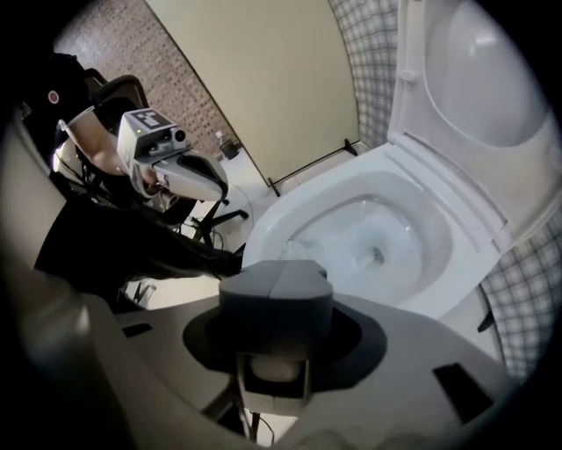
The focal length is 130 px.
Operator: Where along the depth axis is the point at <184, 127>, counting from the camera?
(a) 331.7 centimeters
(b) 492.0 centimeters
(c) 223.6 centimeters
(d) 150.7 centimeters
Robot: (d) 150.7 centimeters
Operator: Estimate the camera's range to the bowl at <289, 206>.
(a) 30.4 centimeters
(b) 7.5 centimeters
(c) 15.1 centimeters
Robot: (a) 30.4 centimeters
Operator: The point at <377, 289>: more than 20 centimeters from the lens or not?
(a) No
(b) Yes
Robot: (b) Yes
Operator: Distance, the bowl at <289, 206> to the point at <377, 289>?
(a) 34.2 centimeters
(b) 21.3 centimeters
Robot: (a) 34.2 centimeters
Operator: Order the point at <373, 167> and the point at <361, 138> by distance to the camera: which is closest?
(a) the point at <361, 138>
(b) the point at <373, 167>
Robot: (b) the point at <373, 167>
